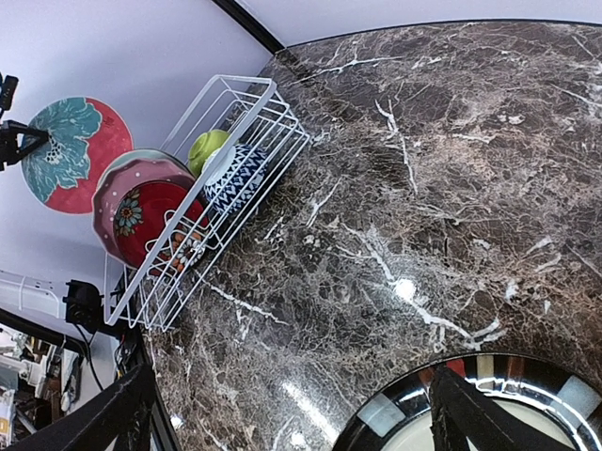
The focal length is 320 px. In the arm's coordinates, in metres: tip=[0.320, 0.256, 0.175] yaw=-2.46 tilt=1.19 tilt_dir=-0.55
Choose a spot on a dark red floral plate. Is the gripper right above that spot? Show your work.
Dark red floral plate: pixel (143, 210)
Spot straight below the gripper: (438, 397)
Error right in the picture ~ -0.346 m
Error up in the picture ~ 0.280 m
Picture right, in the arm's axes = (cos(yaw), sin(yaw)) = (cos(-2.46), sin(-2.46)) = (-0.777, -0.630)
Picture up, in the arm's axes = (-sin(yaw), cos(yaw)) = (0.630, -0.777)
Move = error right * picture right + error up * picture up = -0.346 * (-0.777, -0.630) + 0.280 * (0.630, -0.777) = (0.445, 0.000) m
Target = tip + move = (0.320, 0.256) + (0.445, 0.000) = (0.765, 0.256) m
Length of the move = sqrt(0.445**2 + 0.000**2) = 0.445 m
Lined up (within 0.02 m)? 0.445 >= 0.02, so no
